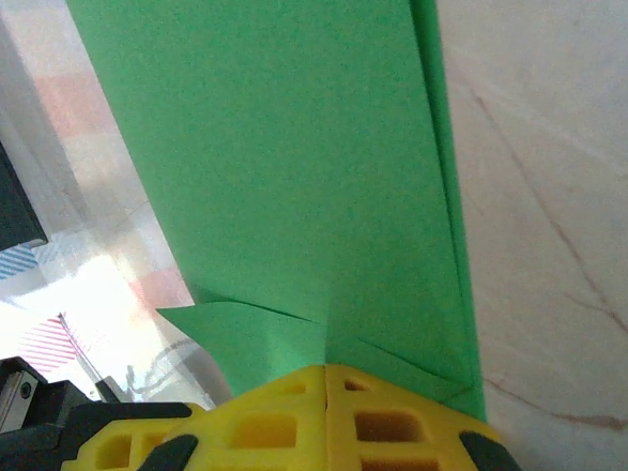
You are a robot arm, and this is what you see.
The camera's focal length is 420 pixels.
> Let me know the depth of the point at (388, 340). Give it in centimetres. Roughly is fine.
7 centimetres
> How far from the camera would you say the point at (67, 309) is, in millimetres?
492 millimetres
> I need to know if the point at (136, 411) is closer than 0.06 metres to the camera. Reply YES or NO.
NO
